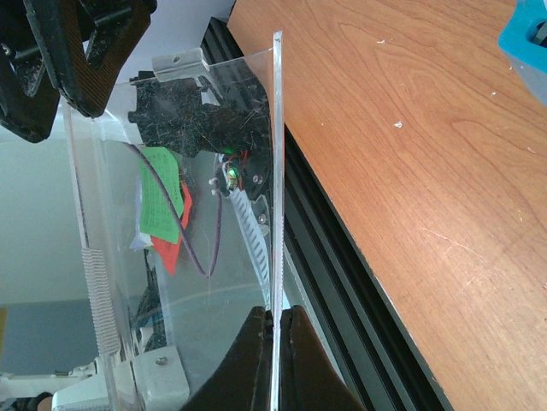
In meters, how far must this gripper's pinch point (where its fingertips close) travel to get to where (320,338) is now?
0.259

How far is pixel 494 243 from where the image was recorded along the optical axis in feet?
0.689

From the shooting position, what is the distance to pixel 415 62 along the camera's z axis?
0.876 ft

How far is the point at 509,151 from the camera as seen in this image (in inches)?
8.13

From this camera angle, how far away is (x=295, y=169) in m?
0.395

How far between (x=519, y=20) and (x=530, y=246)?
123 mm

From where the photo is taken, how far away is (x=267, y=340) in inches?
2.90

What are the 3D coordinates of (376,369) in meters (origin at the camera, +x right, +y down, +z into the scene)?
(0.085, 0.136, 0.273)

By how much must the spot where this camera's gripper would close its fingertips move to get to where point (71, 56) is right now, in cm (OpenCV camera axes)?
(-6.3, -7.7, 0.5)

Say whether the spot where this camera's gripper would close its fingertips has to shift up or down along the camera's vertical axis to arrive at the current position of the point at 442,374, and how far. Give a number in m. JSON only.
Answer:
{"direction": "down", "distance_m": 0.086}

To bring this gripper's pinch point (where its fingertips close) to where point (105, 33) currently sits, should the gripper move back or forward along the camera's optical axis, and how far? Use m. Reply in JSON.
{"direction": "forward", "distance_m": 0.041}

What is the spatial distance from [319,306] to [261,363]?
28.2 centimetres

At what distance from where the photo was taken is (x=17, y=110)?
10.7 cm

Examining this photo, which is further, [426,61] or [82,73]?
[426,61]

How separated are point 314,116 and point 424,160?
146mm

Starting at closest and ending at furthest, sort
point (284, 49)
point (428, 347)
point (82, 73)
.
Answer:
point (82, 73), point (428, 347), point (284, 49)

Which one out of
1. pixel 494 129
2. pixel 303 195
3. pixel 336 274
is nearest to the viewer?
pixel 494 129

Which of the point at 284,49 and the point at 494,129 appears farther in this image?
the point at 284,49

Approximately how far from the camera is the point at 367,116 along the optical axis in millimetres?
305

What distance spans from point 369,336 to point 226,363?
0.827ft

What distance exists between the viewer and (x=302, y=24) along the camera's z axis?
15.65 inches

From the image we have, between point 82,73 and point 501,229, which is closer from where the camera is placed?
point 82,73

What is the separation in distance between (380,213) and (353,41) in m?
0.173

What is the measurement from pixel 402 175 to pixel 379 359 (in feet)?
0.500

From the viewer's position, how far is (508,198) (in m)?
0.205

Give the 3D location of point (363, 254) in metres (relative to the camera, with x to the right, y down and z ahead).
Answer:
(0.081, 0.045, 0.298)

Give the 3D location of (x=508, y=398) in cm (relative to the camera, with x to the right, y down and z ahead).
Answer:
(14.0, 11.6, 19.8)
